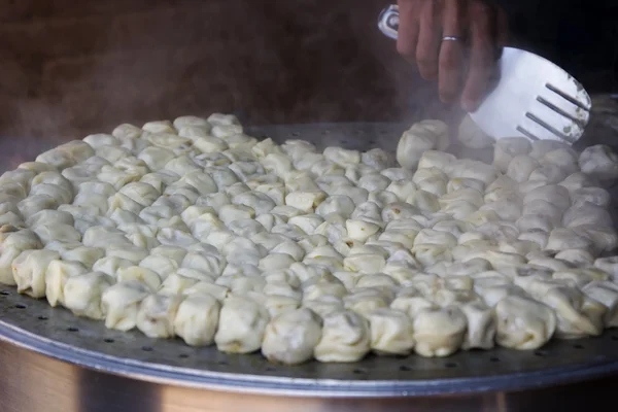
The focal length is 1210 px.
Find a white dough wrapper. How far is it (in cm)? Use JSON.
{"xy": [292, 337], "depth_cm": 82.8}
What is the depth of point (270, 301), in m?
0.871
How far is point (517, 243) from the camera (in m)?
0.958
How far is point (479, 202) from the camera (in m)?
1.061
